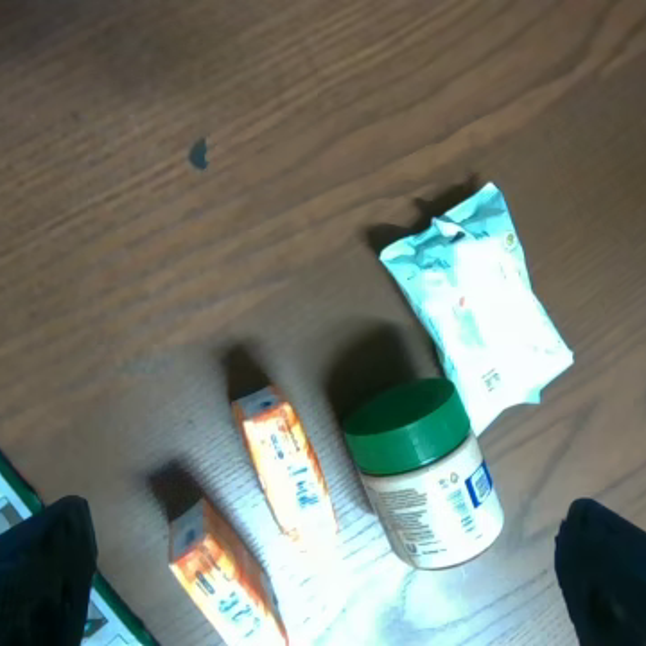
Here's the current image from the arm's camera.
How far is the teal pack at 458,270 away from the green-lidded jar at 411,440? Answer: 4.0 in
How wide is the teal pack at 458,270, so I know how far to open the claw? Answer: 2.6 in
What's the z-distance of the green-lidded jar at 411,440 from the camera? Answer: 11.3 in
